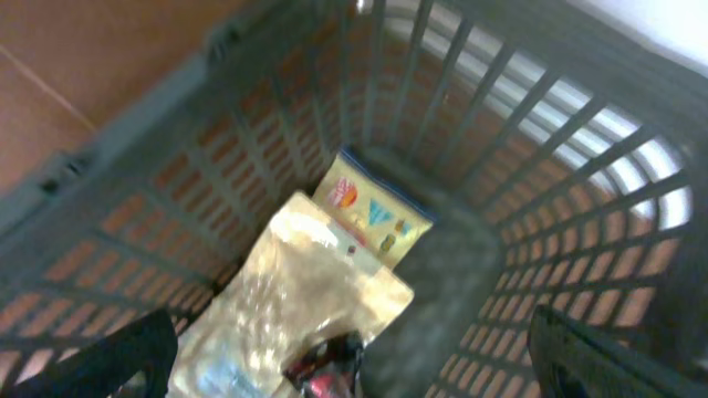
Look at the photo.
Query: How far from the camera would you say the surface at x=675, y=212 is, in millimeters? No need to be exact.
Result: 214 mm
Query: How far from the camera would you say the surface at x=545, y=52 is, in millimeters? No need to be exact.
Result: 235 mm
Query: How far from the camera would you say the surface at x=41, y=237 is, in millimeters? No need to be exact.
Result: 176 mm
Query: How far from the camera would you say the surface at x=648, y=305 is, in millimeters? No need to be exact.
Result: 193 mm
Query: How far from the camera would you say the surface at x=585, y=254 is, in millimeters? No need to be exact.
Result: 274 mm
